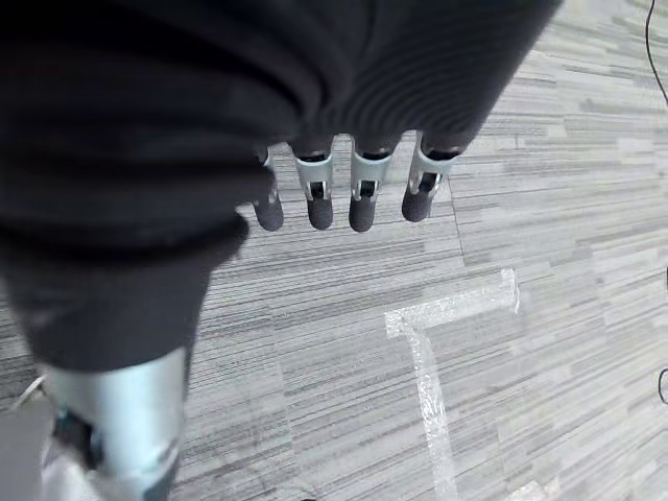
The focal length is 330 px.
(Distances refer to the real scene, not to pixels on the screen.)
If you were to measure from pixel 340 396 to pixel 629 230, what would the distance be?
2.910ft

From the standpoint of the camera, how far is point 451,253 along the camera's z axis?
71.0 centimetres

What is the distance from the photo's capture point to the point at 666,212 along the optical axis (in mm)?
913

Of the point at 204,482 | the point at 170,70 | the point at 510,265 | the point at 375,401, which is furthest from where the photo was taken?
the point at 510,265

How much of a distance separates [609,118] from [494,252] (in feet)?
1.839

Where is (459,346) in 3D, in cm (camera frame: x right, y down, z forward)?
(28.9, 16.2, 67.5)

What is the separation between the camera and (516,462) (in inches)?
26.89

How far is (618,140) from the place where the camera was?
0.888 m

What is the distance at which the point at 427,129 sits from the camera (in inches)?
3.57

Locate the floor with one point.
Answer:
[522, 262]

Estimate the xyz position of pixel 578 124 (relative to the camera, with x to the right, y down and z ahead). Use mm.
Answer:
(673, -367, 850)

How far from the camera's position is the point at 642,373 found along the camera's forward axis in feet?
2.689

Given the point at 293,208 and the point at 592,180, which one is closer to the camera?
the point at 293,208

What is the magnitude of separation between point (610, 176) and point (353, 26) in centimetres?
112.7

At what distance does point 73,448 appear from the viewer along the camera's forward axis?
8.3 centimetres

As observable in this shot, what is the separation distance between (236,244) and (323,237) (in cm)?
56.2

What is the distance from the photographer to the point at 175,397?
3.59 inches

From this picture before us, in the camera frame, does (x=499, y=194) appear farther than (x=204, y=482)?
Yes
